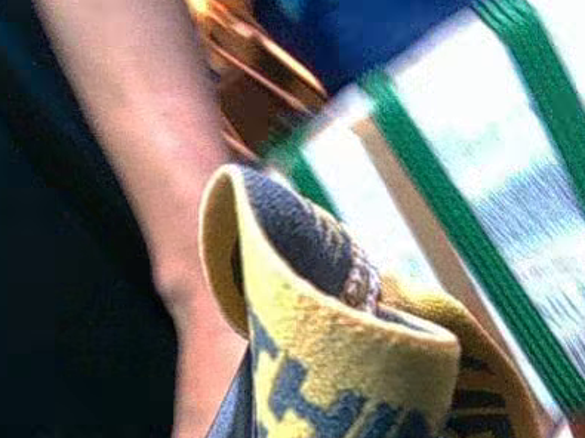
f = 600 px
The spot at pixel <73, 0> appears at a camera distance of 355 mm.
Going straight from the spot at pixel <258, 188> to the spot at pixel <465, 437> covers 65 mm.
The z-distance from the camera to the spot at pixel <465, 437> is 103 mm.
